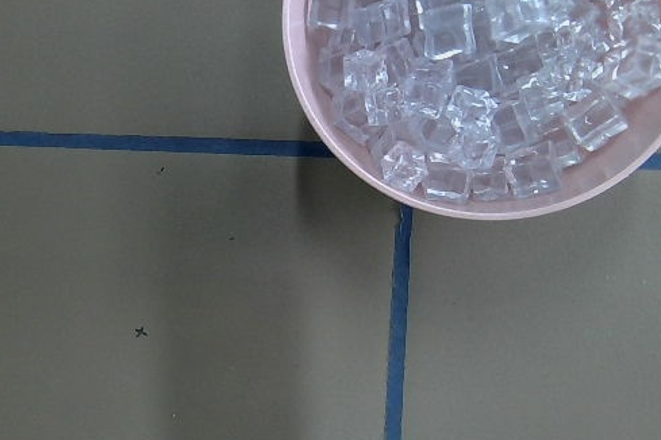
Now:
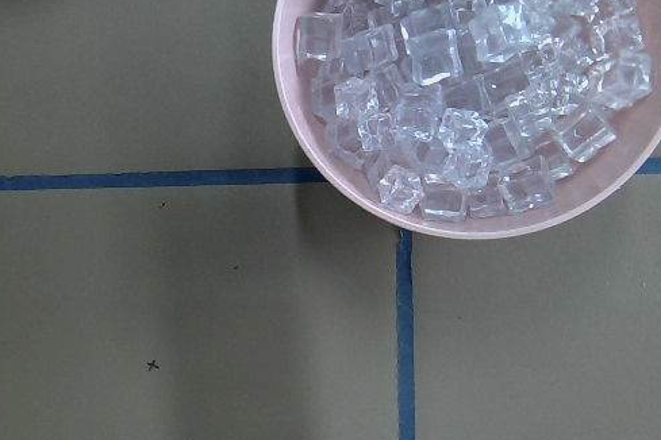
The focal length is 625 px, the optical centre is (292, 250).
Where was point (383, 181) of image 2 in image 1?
[386, 157]
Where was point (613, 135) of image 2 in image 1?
[624, 124]
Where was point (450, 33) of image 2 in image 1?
[466, 7]
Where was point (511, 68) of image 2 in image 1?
[526, 49]
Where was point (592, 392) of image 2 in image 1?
[584, 386]
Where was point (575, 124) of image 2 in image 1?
[586, 111]
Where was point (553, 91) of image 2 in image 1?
[567, 75]
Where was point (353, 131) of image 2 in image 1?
[359, 104]
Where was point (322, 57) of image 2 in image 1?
[333, 26]
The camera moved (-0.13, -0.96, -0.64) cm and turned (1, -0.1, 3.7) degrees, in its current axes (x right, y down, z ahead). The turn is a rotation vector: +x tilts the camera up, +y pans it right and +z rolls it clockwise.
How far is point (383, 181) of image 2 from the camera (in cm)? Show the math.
Same point in image 1: (386, 157)
Lens distortion: small
Without the rotation = (386, 157) rotated by (-1, 0.1, -3.7) degrees = (381, 162)
Shift in y = 162 - 181 = -19 px
Pixels from centre = 162 - 250 = -88 px
Depth = (focal length * move down - pixels from centre * move ahead) / shift = (625 * (-0.96) - (-88) * (-0.64)) / (-19) = (-600 - 56.32) / (-19) = -656.32 / (-19) = 34.5 cm
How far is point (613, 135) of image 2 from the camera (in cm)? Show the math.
Same point in image 1: (624, 124)
Lens distortion: small
Without the rotation = (624, 124) rotated by (-1, 0.1, -3.7) degrees = (616, 114)
Shift in y = 114 - 135 = -21 px
Pixels from centre = 114 - 250 = -136 px
Depth = (focal length * move down - pixels from centre * move ahead) / shift = (625 * (-0.96) - (-136) * (-0.64)) / (-21) = (-600 - 87.04) / (-21) = -687.04 / (-21) = 32.7 cm
